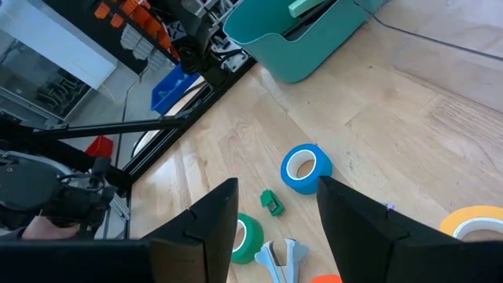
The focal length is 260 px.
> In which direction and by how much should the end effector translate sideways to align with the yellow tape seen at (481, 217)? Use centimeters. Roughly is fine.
16 centimeters right.
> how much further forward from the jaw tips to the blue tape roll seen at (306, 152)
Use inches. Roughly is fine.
8 inches.
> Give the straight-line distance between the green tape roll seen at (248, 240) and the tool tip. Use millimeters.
232 millimeters.
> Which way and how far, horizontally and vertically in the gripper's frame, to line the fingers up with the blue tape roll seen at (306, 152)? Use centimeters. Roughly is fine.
6 centimeters right, then 7 centimeters down.
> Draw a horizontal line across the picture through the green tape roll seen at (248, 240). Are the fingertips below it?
No.
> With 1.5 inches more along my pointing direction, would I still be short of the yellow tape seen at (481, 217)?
Yes.
